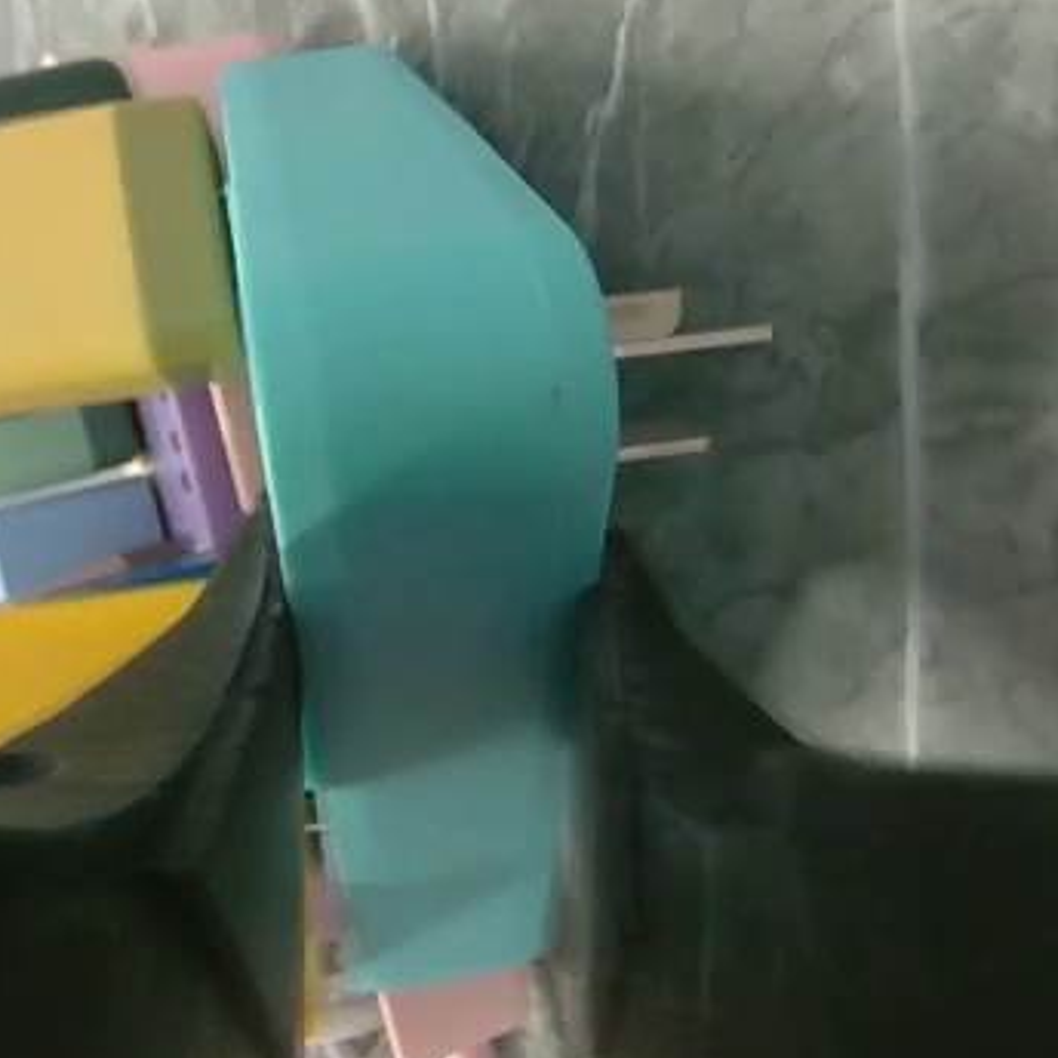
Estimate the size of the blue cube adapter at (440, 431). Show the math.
Real span: about 12.9 cm
Edge pixels: (385, 53), (518, 963)
Apparent span = sqrt((518 - 385)^2 + (963 - 53)^2) = 920 px
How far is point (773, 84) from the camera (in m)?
0.14
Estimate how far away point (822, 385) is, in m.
0.14
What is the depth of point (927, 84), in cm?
12.1
